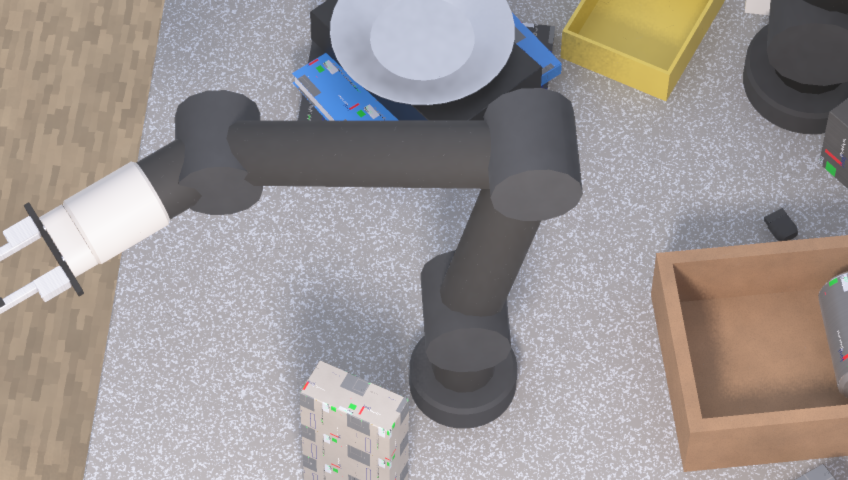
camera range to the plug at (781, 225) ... 3.04 meters
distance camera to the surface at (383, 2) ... 3.10 meters
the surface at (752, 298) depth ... 3.00 meters
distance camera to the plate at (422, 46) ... 3.07 meters
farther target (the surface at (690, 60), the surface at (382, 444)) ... the surface at (690, 60)
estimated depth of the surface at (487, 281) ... 2.75 meters
